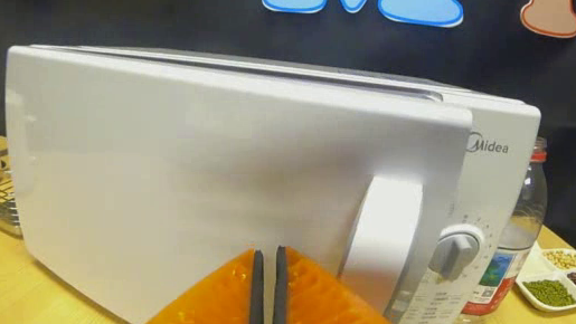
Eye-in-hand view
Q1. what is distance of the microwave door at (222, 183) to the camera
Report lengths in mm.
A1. 158 mm, roughly.

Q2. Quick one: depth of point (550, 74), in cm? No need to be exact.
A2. It's roughly 51 cm from the lens.

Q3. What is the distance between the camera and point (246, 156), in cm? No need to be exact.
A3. Approximately 15 cm.

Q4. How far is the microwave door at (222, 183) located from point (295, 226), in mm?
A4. Around 38 mm.

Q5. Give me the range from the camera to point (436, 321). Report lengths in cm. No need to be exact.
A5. About 26 cm from the camera.

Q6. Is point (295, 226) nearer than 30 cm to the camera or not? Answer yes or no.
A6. Yes.

